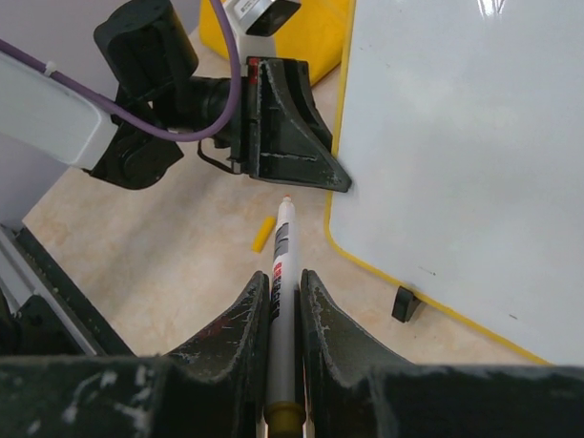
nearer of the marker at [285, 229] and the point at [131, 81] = The marker at [285, 229]
